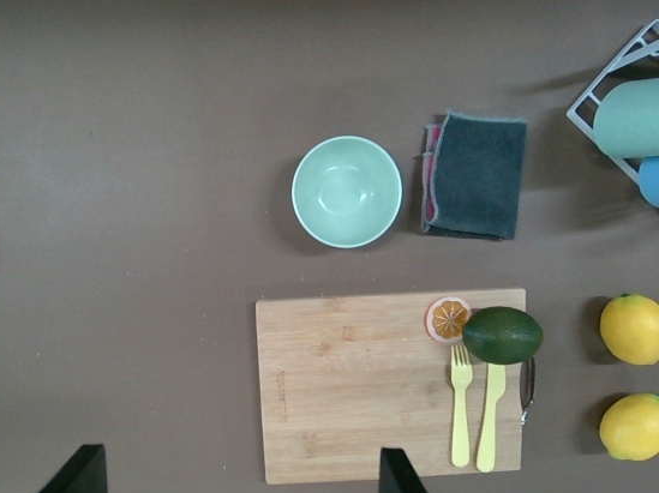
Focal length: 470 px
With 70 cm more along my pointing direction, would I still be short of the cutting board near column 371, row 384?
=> no
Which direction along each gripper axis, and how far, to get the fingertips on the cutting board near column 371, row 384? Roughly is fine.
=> right 13 cm, down 10 cm and forward 40 cm
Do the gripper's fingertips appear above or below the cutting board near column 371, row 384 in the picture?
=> below
